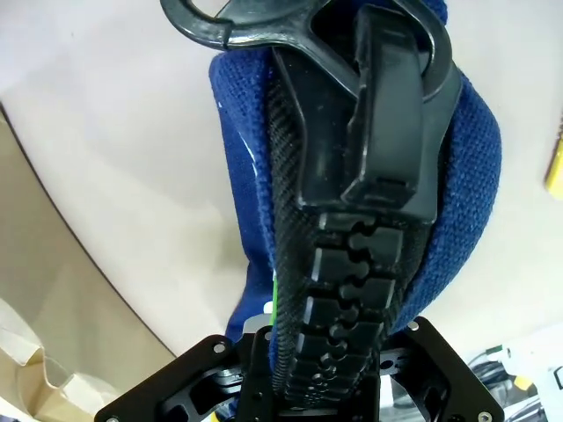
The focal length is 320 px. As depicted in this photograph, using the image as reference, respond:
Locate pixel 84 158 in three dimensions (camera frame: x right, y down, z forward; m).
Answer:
(-0.093, -0.028, 0.130)

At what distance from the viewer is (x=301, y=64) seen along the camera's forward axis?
5.7cm

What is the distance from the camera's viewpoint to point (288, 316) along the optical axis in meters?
0.069

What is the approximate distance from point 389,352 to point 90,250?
16.3 cm

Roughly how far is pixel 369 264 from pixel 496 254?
15.1 cm

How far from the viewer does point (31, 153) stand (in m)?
0.125

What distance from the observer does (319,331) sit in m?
0.067

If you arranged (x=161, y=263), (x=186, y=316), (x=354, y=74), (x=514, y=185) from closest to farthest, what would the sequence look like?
1. (x=354, y=74)
2. (x=514, y=185)
3. (x=161, y=263)
4. (x=186, y=316)

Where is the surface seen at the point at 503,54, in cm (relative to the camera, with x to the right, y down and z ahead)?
(9.1, -6.7, 9.6)

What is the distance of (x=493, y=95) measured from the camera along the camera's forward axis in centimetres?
10.8

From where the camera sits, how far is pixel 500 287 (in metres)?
0.179

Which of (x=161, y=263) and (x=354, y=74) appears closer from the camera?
(x=354, y=74)

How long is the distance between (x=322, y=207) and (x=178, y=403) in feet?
0.247

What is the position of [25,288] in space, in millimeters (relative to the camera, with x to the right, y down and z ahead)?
(-114, 32, 107)

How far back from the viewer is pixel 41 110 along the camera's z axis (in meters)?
0.114

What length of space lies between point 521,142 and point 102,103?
0.190 metres

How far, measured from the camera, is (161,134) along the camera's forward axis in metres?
0.124

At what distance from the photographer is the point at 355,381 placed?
0.077 m

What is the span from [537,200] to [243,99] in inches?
6.61

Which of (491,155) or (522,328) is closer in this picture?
(491,155)

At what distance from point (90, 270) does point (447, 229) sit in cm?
17.4

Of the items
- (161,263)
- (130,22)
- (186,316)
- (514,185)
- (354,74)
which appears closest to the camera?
(354,74)

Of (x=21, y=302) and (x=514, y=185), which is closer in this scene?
(x=21, y=302)
